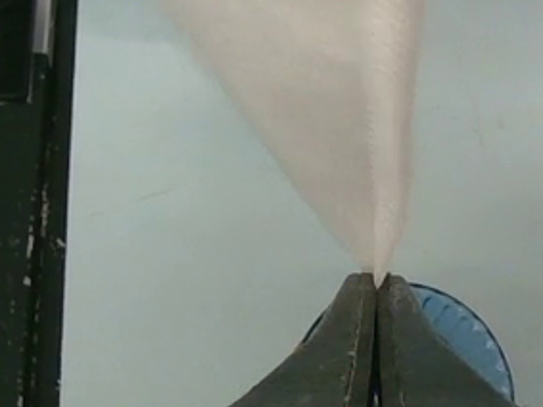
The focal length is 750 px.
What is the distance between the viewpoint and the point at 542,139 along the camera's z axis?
23.42 inches

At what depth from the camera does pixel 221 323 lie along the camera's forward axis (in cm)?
51.2

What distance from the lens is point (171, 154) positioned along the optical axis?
0.561 metres

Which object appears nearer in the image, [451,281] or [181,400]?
[181,400]

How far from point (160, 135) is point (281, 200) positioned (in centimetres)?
10.1

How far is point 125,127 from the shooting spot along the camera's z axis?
22.31 inches

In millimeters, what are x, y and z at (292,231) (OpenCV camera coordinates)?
(16, 20, 544)

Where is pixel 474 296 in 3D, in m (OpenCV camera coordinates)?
(0.148, 0.068, 0.533)

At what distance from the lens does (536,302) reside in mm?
536

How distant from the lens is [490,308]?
53.1 cm

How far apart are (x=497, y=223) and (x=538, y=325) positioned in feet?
0.273

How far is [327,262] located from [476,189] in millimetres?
135

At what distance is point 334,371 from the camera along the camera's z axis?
3.71 inches

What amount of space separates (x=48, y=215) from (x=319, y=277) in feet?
0.620

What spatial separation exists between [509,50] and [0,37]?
403mm

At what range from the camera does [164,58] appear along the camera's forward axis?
594 millimetres

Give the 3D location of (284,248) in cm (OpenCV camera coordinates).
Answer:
(1.1, 3.2, 53.8)

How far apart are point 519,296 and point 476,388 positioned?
0.480m

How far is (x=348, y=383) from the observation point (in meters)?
0.091
